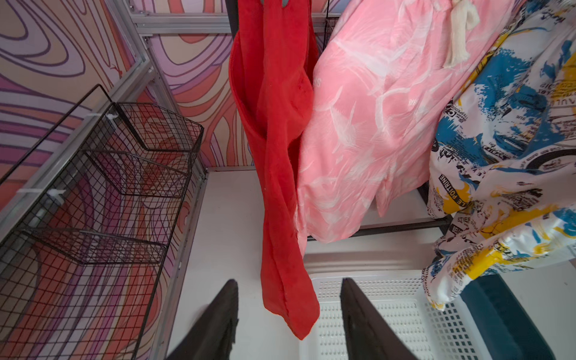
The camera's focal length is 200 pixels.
The point at (379, 80) vs the point at (68, 313): is the first one nearer the camera?
1. No 2. Yes
Answer:
2
For the point at (420, 41) and the point at (364, 193), which is farther from the camera?
1. the point at (364, 193) 2. the point at (420, 41)
Answer:
1
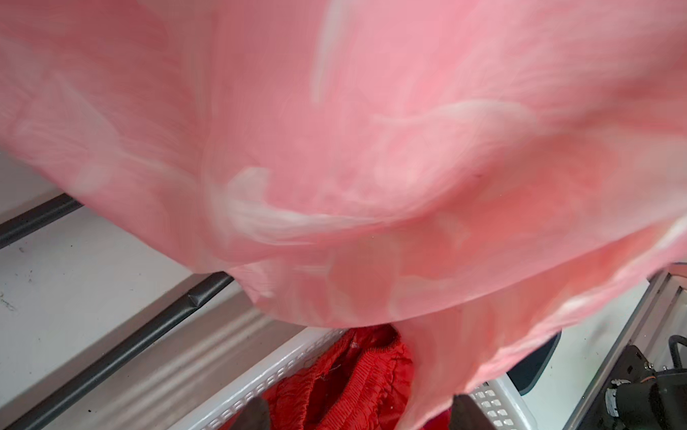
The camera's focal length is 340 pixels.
The point at (70, 297) vs the point at (45, 418): is the first one nearer the camera?
1. Yes 2. No
Answer:
2
For the point at (309, 419) and the point at (17, 252), which is farther from the camera?
1. the point at (309, 419) 2. the point at (17, 252)
Answer:
2
